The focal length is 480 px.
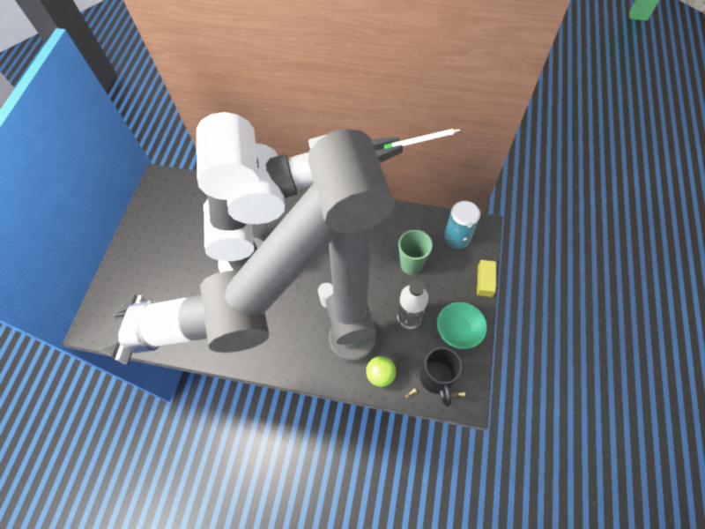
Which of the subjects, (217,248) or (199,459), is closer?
(217,248)

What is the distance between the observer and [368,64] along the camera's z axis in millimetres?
1185

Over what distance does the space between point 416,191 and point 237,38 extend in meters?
0.74

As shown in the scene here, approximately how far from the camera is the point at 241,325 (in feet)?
1.99

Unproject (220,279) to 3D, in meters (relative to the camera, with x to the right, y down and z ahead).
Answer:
(-0.175, 0.021, 0.633)

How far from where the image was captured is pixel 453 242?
3.825 ft

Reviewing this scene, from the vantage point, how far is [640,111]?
7.400 feet

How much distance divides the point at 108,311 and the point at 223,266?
0.29 m

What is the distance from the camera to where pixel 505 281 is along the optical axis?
189.1 cm

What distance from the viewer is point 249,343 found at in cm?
65.3

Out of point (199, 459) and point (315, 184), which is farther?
point (199, 459)

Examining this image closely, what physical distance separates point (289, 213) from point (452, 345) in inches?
23.96

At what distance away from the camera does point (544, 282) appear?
1884 mm

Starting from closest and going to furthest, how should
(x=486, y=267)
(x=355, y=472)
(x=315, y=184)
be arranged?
1. (x=315, y=184)
2. (x=486, y=267)
3. (x=355, y=472)

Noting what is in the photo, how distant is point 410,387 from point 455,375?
0.10 metres

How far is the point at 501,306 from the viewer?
1846mm

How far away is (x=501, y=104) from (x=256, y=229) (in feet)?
2.31

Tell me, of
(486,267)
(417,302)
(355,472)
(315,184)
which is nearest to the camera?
(315,184)

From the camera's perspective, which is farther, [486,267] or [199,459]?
[199,459]

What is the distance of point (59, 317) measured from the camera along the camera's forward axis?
1088 mm

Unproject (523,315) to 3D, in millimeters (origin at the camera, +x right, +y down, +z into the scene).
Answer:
(659, 195, 1827)

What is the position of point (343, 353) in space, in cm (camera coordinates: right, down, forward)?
(-2.0, 19.5, 104.7)

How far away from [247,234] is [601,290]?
149.1cm
